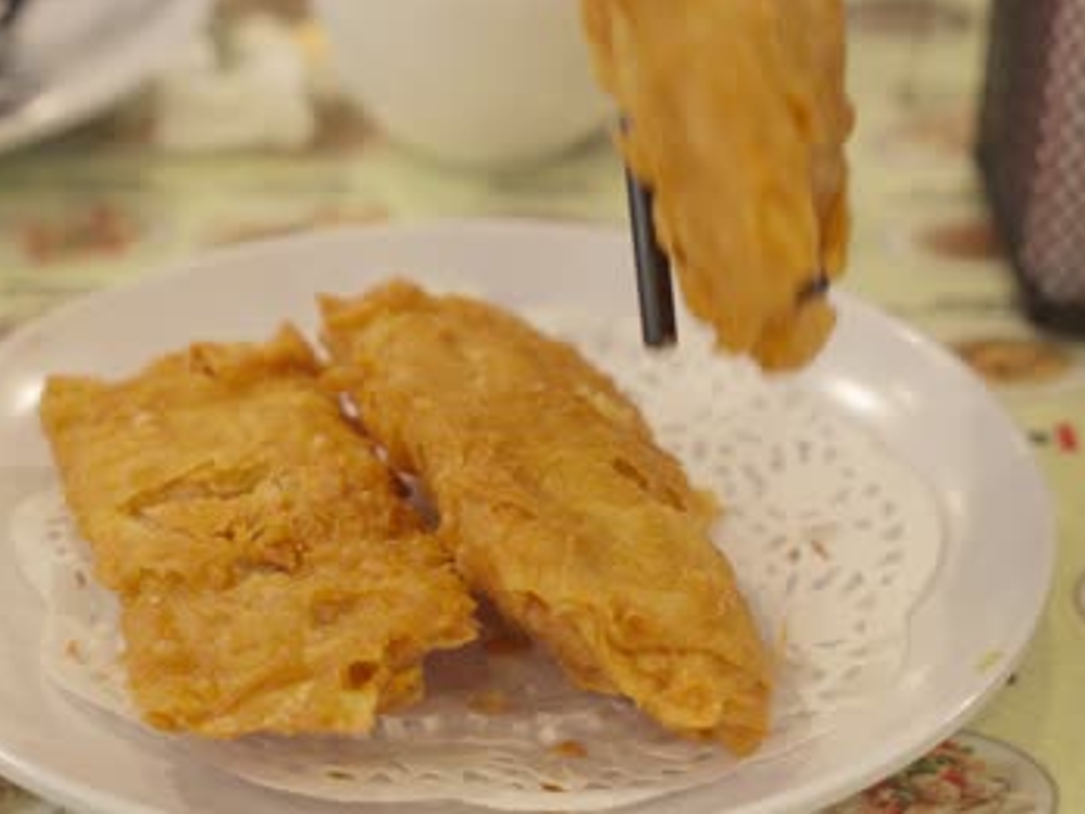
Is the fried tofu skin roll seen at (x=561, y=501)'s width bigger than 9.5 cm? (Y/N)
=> N
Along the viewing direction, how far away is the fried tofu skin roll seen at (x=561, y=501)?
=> 45.8 cm
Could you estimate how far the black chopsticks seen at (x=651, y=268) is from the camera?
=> 43.2 cm
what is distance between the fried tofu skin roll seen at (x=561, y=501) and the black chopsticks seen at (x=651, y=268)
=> 4.8 cm
